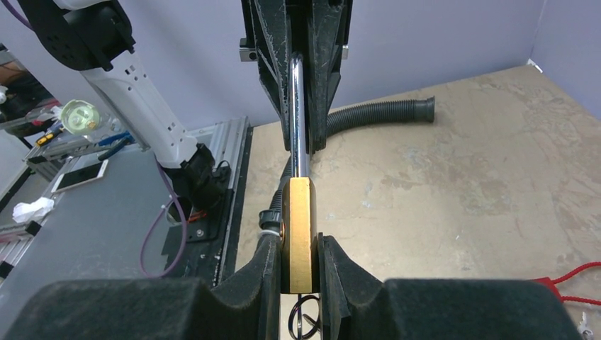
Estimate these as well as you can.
the point at column 31, row 104 observed depth (centimeters): 142
the point at column 90, row 25 observed depth (centimeters): 38
the point at column 267, row 111 observed depth (centimeters): 86
the point at column 514, row 36 observed depth (centimeters): 71
the point at column 124, row 163 observed depth (centimeters): 86
the point at column 395, row 319 observed depth (centimeters): 3
d(the point at column 395, row 319, the point at column 31, row 104) (centimeters): 193
